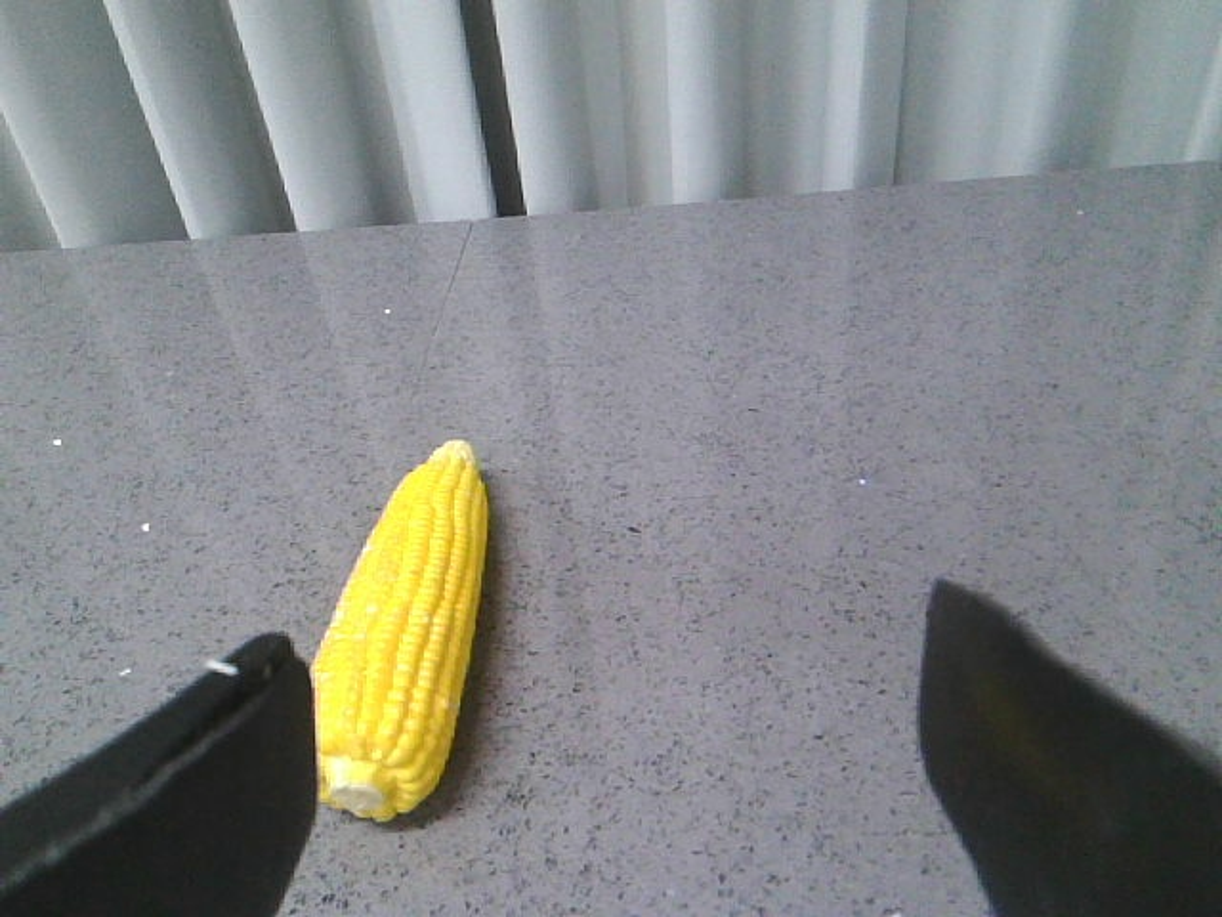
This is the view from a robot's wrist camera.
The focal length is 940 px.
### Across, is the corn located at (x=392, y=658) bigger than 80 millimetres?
No

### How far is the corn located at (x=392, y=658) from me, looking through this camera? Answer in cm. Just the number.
30.7

